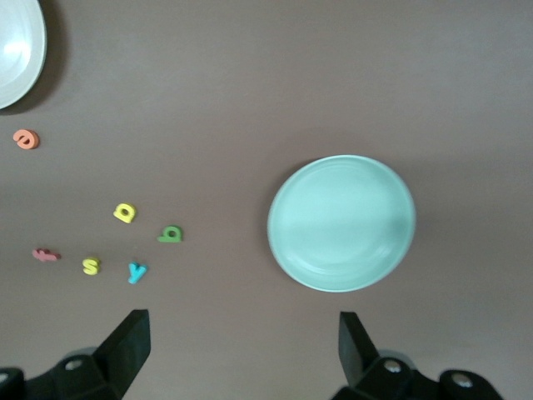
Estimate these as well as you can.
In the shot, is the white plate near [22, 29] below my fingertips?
No.
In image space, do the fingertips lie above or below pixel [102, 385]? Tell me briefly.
In the image, the fingertips are above pixel [102, 385].
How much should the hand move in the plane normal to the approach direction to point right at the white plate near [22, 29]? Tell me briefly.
Move the gripper 0.281m to the left and 0.238m up.
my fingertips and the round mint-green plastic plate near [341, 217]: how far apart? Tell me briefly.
The round mint-green plastic plate near [341, 217] is 0.319m away.
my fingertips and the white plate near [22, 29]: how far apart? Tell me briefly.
The white plate near [22, 29] is 0.446m away.
